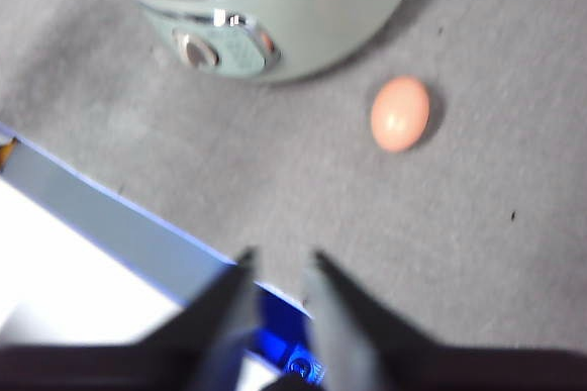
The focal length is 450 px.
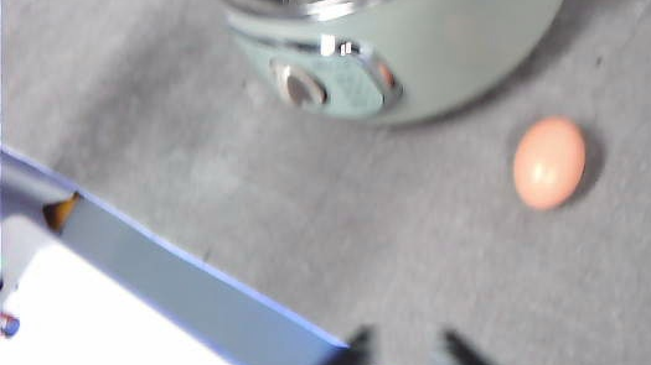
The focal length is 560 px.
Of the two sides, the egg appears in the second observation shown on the right.
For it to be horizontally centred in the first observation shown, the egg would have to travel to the left.
